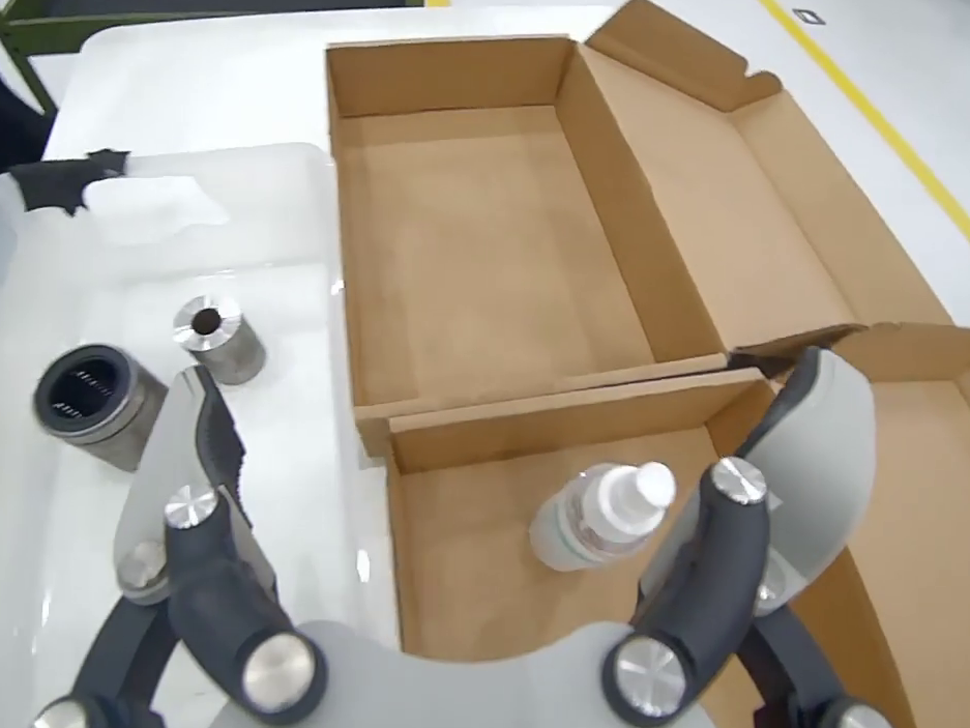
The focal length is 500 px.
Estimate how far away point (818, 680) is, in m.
0.075
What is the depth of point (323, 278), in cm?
36.1
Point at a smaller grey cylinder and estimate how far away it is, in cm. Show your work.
Pixel: (211, 329)
Edge pixels: (186, 302), (257, 373)
Apparent span = √((257 - 186)² + (373 - 302)²) = 100 px
Physical span ≈ 5.9 cm
Depth = focal length · physical span / apparent span = 500 · 5.9 / 100 = 29.5 cm
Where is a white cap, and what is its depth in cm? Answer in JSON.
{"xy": [640, 492], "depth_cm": 16.5}
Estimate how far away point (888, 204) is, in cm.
141.4
